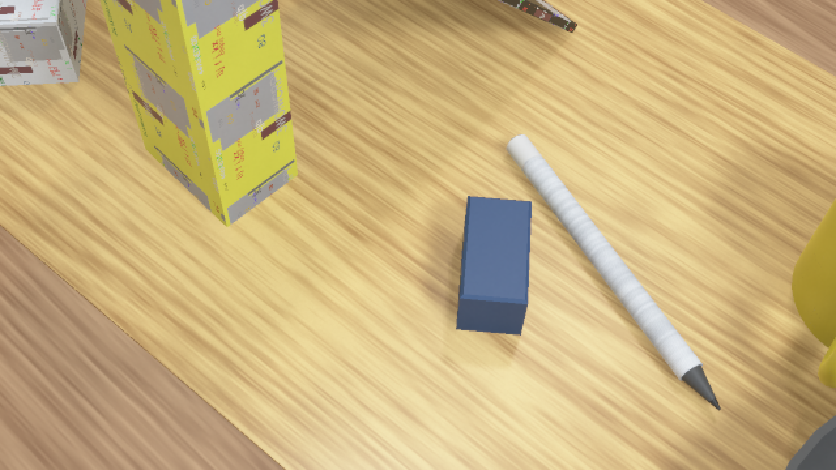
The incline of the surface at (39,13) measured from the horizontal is 1°.
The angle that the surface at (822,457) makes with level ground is 67°.
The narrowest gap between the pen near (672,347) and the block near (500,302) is 16 mm.
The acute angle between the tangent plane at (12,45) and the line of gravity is 0°.
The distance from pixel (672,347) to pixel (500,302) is 71 mm.
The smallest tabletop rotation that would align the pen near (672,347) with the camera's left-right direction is 60°.
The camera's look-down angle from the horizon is 58°.
